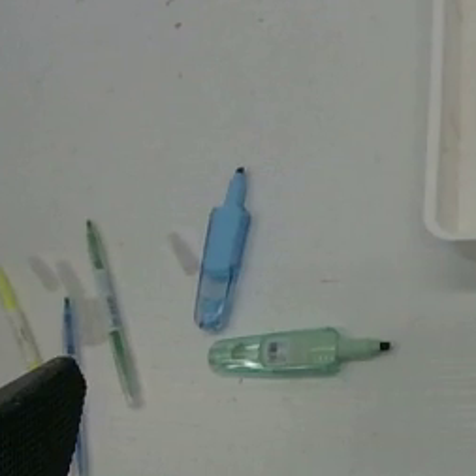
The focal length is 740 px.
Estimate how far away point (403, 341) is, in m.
0.43
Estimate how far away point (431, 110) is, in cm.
40.9
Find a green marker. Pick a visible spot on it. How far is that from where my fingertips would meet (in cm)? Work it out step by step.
Where the fingertips would meet: at (297, 353), depth ≈ 14.9 cm
Green marker: at (296, 354), depth ≈ 44.1 cm
Ahead = object depth - fingertip depth = 44.1 - 14.9 = 29.2 cm
Right of the fingertips ≈ -0.4 cm
Down from the fingertips ≈ 3.6 cm
Distance = √(ahead² + right² + down²) = √(29.2² + (-0.4)² + 3.6²) = 29.4 cm
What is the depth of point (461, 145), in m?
0.46
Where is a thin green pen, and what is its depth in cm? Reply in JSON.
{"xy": [121, 347], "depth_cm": 49.5}
